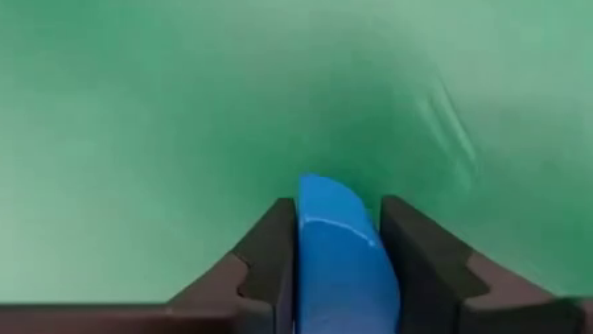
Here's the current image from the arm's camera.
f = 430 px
Euclidean the blue rounded block near (338, 266)–point (370, 104) = 5 centimeters
camera range to point (275, 222) = 9 centimeters
the blue rounded block near (338, 266) camera range = 8 centimeters
point (340, 100) camera distance = 11 centimeters
